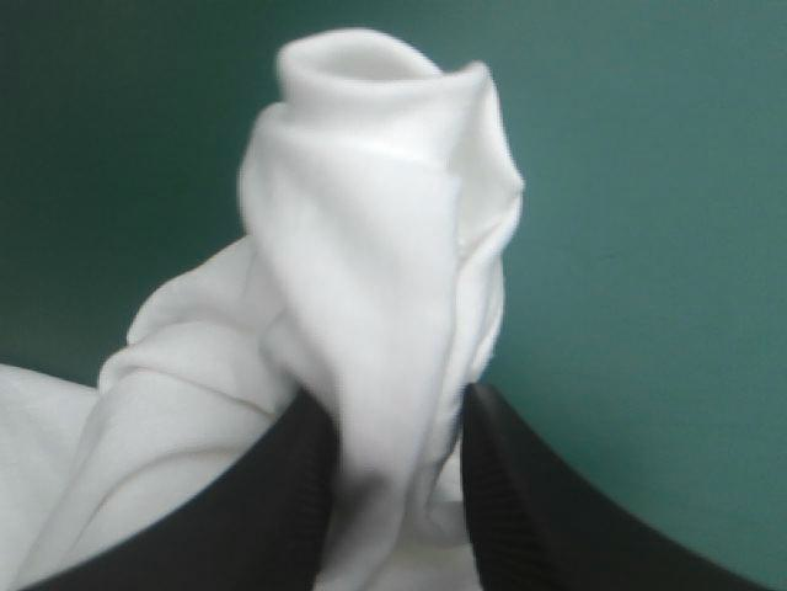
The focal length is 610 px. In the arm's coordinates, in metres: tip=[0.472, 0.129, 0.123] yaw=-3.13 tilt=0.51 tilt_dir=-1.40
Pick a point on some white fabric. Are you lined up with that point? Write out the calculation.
White fabric: at (359, 292)
Going straight down, the gripper lands at: (398, 426)
Error right in the image: about -0.006 m
Error up in the image: about 0.025 m
Image right, in the arm's axes = (cos(yaw), sin(yaw)) = (cos(-3.13), sin(-3.13)) = (-1.000, -0.012)
Image up, in the arm's axes = (-sin(yaw), cos(yaw)) = (0.012, -1.000)
Move = error right * image right + error up * image up = -0.006 * (-1.000, -0.012) + 0.025 * (0.012, -1.000) = (0.006, -0.025) m
Target = tip + move = (0.472, 0.129) + (0.006, -0.025) = (0.478, 0.104) m
Length of the move = sqrt(0.006^2 + (-0.025)^2) = 0.026 m
Lined up (within 0.02 m)? 0.026 >= 0.02, so no
